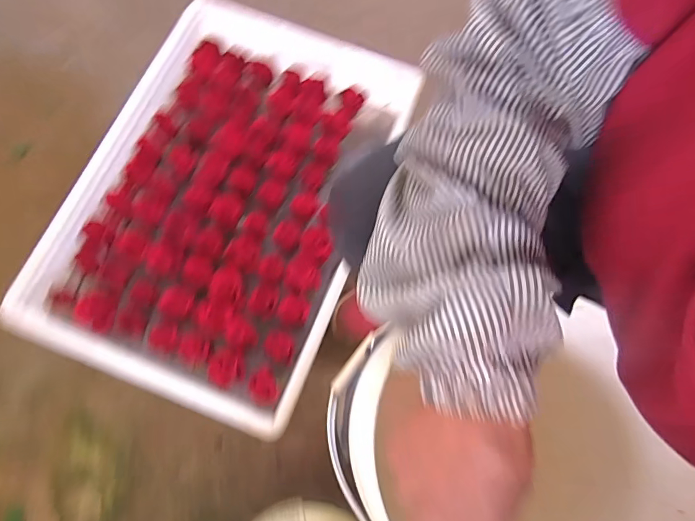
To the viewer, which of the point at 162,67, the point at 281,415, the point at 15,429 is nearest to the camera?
the point at 281,415

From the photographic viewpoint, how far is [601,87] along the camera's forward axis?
0.859 ft

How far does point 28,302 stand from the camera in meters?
0.53

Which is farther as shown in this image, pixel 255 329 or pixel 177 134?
pixel 177 134

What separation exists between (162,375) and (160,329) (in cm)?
7.3

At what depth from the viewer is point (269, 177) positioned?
0.69 metres

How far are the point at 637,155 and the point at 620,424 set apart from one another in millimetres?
339

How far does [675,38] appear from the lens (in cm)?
22.1

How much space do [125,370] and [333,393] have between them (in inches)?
11.30

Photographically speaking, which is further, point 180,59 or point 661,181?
point 180,59

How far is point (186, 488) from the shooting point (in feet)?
1.96

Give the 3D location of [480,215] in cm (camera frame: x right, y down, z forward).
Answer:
(7.3, -2.4, 24.1)

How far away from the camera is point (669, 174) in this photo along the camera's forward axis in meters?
0.24

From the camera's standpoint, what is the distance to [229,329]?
58.2 centimetres

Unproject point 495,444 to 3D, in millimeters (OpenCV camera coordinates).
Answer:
(82, 105, 235)

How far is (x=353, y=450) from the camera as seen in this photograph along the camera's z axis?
15.72 inches

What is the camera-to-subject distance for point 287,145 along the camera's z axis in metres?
0.70

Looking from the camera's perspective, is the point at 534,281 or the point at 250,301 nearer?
the point at 534,281

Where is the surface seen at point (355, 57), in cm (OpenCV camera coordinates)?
(0.7, -34.8, 72.8)

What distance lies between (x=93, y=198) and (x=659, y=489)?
800 mm

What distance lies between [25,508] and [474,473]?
2.346 feet

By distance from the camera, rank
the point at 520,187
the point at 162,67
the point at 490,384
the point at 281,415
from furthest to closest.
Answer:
the point at 162,67 > the point at 281,415 > the point at 520,187 > the point at 490,384

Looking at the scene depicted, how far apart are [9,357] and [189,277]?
1.144ft
